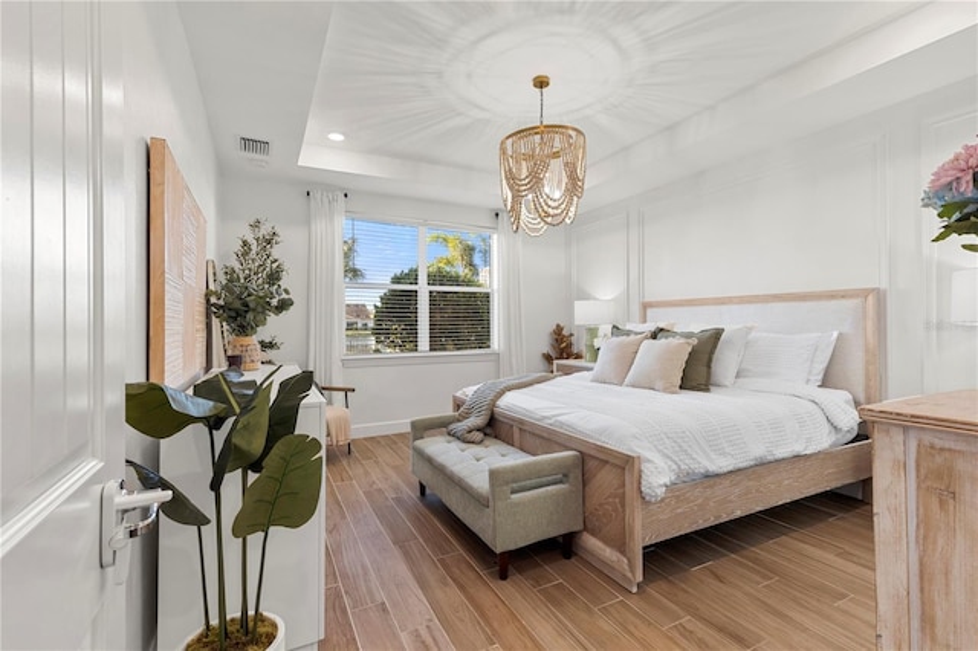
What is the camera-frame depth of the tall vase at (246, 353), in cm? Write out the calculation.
Edge pixels: (244, 336), (244, 371)
Physical span parallel to the image plane ≈ 20.0 cm
Span in the image = 371 - 336 = 35 px
Focal length ≈ 460 px
Depth = focal length · physical span / span in the image = 460 · 20.0 / 35 = 262.9 cm
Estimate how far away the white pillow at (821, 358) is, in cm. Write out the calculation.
Edge pixels: (831, 331), (812, 386)
Physical span parallel to the image plane ≈ 39.6 cm
Span in the image = √((831 - 812)² + (386 - 331)²) = 58 px
Depth = focal length · physical span / span in the image = 460 · 39.6 / 58 = 314.1 cm
